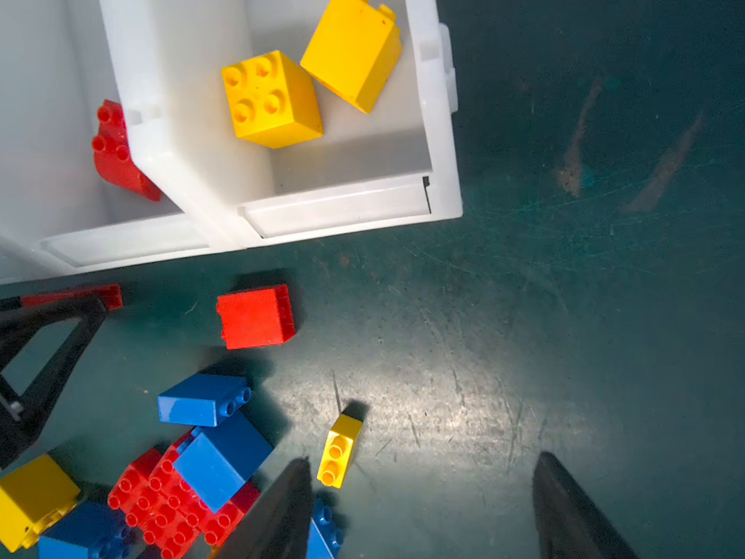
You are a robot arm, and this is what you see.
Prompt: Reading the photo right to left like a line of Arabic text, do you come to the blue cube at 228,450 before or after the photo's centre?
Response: after

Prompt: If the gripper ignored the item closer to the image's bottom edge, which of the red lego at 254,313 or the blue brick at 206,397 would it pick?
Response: the red lego

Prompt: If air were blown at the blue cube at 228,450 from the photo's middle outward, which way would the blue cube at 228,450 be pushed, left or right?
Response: left

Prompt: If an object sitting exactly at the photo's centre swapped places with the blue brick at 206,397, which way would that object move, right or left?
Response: left

